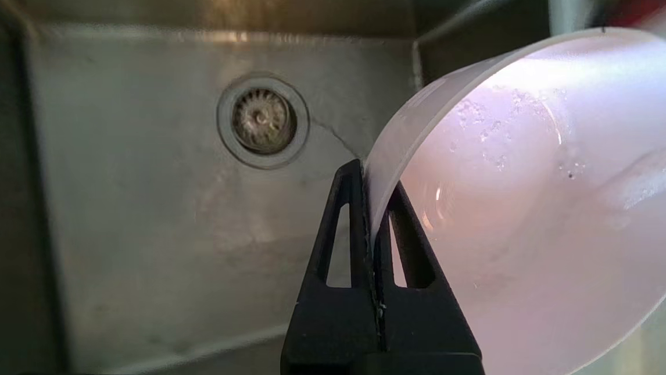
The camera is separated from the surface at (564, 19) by 37.2 cm.
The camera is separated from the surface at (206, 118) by 43.8 cm.
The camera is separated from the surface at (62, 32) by 37.7 cm.
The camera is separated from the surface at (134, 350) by 40.6 cm.
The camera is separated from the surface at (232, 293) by 44.5 cm.
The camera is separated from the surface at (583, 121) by 16.9 cm.
